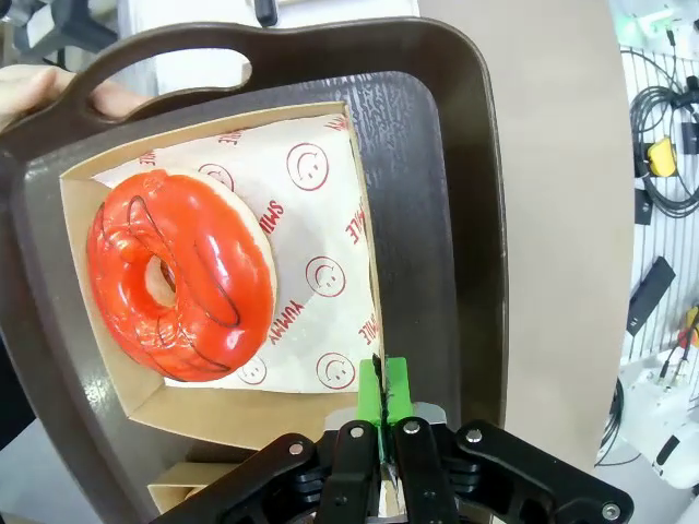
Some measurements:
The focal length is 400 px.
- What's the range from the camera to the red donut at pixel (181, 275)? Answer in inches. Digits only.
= 5.1
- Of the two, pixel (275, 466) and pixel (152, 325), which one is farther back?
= pixel (152, 325)
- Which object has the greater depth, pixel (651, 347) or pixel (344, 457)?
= pixel (651, 347)
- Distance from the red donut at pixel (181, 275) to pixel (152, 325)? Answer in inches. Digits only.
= 1.2
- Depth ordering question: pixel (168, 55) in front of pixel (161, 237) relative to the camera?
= No.
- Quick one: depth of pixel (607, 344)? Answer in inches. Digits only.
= 17.9
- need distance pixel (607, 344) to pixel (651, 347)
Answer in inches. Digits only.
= 11.9
